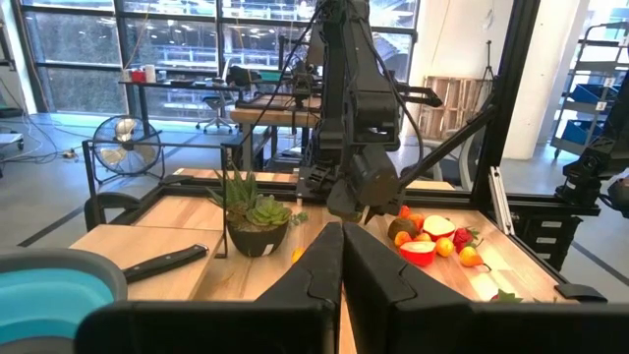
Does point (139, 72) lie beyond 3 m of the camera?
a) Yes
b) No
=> a
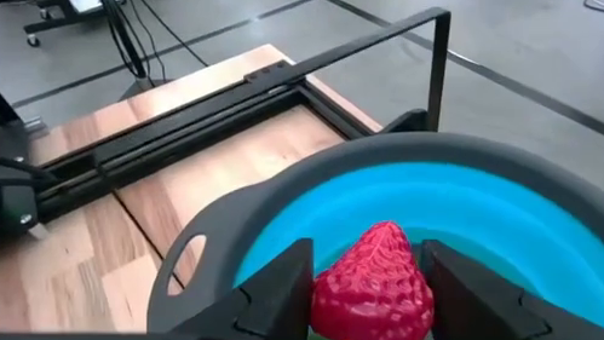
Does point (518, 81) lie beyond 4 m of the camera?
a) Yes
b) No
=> b
